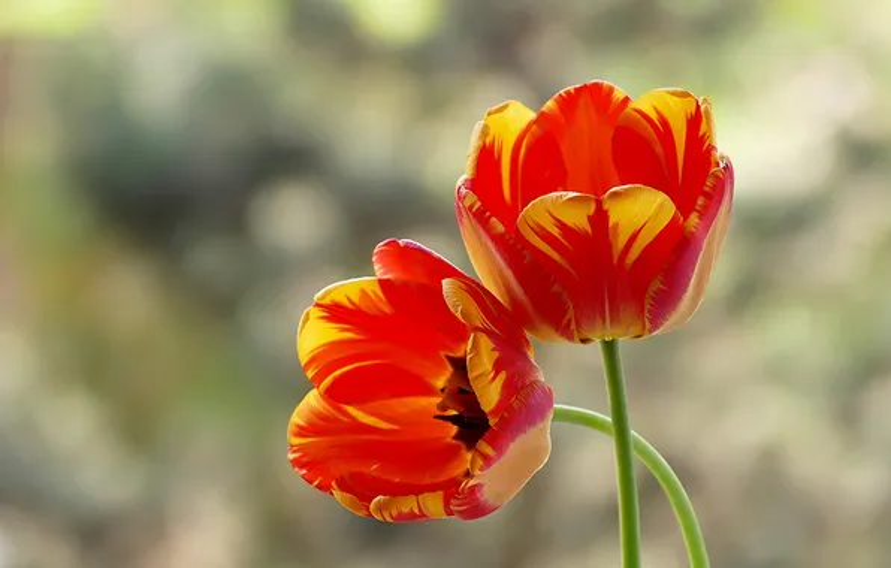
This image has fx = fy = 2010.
| the tulip near (x=597, y=211) distance to camera | 20 inches |
| true distance the tulip petal near (x=372, y=441) to the yellow streaked petal near (x=704, y=257) | 4 inches |
| the dark stamen near (x=462, y=405) depth value | 21 inches |
| range the dark stamen near (x=462, y=405) to the tulip near (x=597, y=211) | 3 inches |
| the tulip petal near (x=372, y=441) camera depth | 21 inches |
